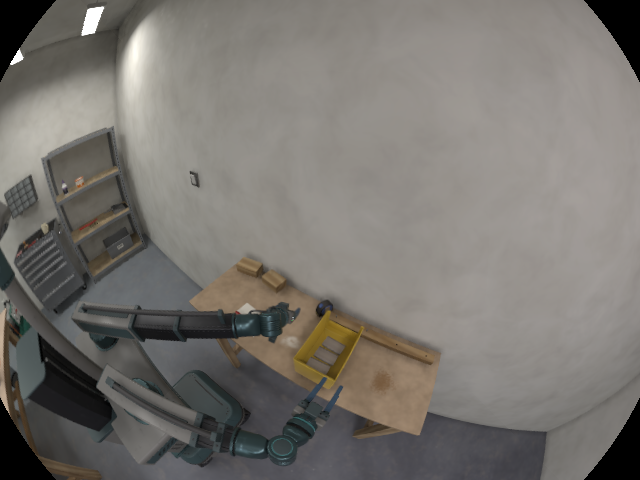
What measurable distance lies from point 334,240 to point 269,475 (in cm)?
146.2

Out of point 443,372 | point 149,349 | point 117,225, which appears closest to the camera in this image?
point 443,372

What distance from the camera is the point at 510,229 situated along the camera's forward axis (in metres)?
0.423

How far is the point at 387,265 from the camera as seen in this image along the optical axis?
692 millimetres

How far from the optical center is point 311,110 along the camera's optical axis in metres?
0.554

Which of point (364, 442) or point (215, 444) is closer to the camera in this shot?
point (215, 444)

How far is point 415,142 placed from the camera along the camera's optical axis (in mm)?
467

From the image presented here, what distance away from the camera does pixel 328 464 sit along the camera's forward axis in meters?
0.805

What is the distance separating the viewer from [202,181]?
998 millimetres

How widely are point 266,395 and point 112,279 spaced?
2.228 m

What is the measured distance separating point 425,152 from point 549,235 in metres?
0.444

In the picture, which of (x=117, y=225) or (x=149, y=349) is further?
(x=117, y=225)

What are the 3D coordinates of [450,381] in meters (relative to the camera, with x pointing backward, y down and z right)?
(-0.816, 0.749, 0.691)

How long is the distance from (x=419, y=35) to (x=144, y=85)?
1763 millimetres

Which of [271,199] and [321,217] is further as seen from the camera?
[271,199]

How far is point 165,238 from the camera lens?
184.7 cm

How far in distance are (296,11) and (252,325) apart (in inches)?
37.03

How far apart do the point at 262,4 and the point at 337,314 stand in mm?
1247

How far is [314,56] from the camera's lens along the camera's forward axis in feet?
1.496

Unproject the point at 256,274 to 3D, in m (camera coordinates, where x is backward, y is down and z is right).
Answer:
(-1.009, 0.168, -0.310)

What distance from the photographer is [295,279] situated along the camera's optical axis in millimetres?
981

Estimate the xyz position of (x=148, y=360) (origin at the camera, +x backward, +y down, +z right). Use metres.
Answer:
(-0.479, 0.406, -0.578)

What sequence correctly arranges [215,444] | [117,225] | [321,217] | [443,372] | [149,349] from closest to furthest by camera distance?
1. [215,444]
2. [321,217]
3. [443,372]
4. [149,349]
5. [117,225]
